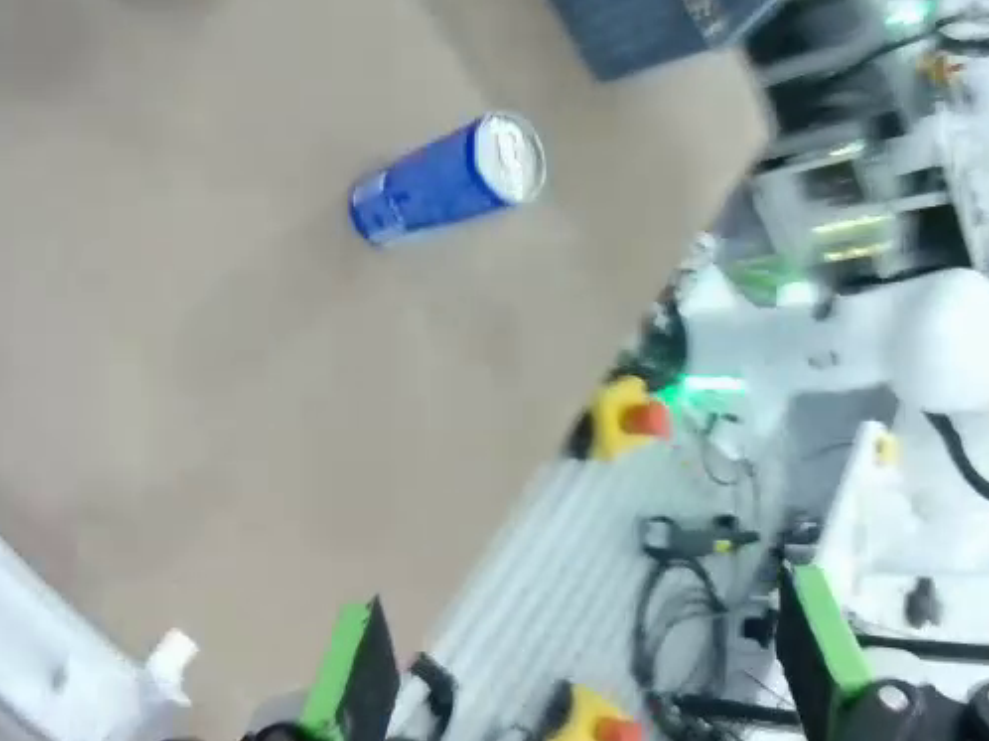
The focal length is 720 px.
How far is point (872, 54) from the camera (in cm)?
198.5
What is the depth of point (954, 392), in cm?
66.0
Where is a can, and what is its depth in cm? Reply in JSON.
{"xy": [485, 167], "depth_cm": 36.7}
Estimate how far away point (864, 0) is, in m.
1.876
